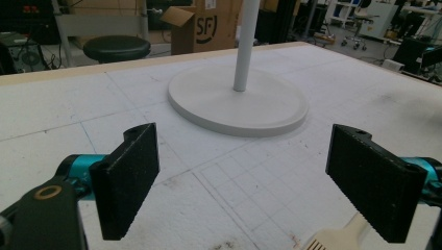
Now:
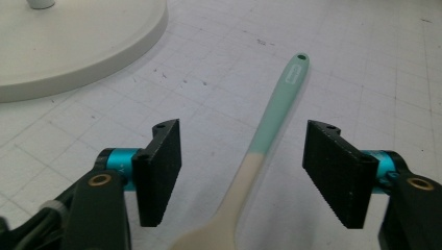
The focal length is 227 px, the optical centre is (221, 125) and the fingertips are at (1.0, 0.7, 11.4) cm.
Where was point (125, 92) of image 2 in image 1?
[284, 148]
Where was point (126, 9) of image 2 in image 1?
[284, 103]
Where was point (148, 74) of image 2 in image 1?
[296, 142]
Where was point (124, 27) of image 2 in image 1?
[284, 113]
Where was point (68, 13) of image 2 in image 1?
[252, 96]
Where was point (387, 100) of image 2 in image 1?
out of view
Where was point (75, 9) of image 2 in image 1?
[255, 95]
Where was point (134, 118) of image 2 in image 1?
[290, 164]
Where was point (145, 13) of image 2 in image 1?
[295, 107]
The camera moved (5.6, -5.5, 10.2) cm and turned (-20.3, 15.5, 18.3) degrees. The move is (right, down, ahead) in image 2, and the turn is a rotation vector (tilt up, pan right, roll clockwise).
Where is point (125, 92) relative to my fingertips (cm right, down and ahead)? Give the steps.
Match in image 1: (284, 148)
Lens distortion: small
Without the rotation = (284, 148) rotated by (20.3, -15.5, -18.3) degrees = (214, 56)
Disparity in x = 214 − 125 = 89 px
Pixels from centre = 214 − 221 = -7 px
Depth = (focal length × move right − pixels from centre × move ahead) ÷ disparity = (227 × 5.6 − (-7) × 10.2) ÷ 89 = (1271.2 − (-71.4)) ÷ 89 = 1342.6 ÷ 89 = 15.1 cm
Right of the camera = (x − centre x) × depth ÷ focal length = (125 − 221) × 15.1 ÷ 227 = -6.4 cm
Down from the camera = (y − centre y) × depth ÷ focal length = (92 − 125) × 15.1 ÷ 227 = -2.2 cm
Offset = (right, down, depth) − fingertips = (-6.4, -2.2, 15.1) − (1.0, 0.7, 11.4) = (-7.4, -2.9, 3.7) cm
Between the fingers? no
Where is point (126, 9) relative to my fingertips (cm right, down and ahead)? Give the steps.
Match in image 1: (284, 103)
Lens distortion: small
Without the rotation = (284, 103) rotated by (20.3, -15.5, -18.3) degrees = (200, 7)
Disparity in x = 200 − 126 = 74 px
Pixels from centre = 200 − 221 = -21 px
Depth = (focal length × move right − pixels from centre × move ahead) ÷ disparity = (227 × 5.6 − (-21) × 10.2) ÷ 74 = (1271.2 − (-214.2)) ÷ 74 = 1485.4 ÷ 74 = 20.1 cm
Right of the camera = (x − centre x) × depth ÷ focal length = (126 − 221) × 20.1 ÷ 227 = -8.4 cm
Down from the camera = (y − centre y) × depth ÷ focal length = (9 − 125) × 20.1 ÷ 227 = -10.3 cm
Offset = (right, down, depth) − fingertips = (-8.4, -10.3, 20.1) − (1.0, 0.7, 11.4) = (-9.4, -11.0, 8.7) cm
Between the fingers? no
